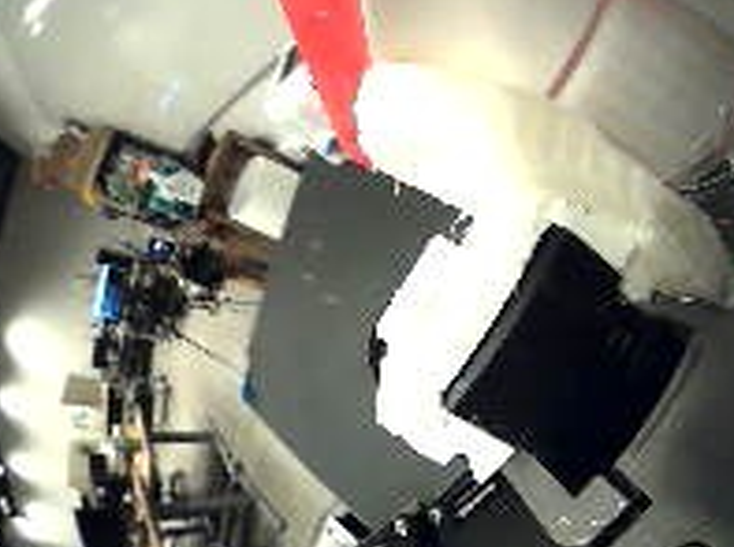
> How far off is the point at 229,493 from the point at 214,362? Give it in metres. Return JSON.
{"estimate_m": 1.24}
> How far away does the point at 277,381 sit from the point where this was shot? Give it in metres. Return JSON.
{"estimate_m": 0.53}
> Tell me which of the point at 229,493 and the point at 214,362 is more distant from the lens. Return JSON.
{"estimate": "point at 214,362"}
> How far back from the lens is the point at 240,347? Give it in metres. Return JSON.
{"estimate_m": 2.23}
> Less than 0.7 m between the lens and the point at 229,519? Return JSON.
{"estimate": false}
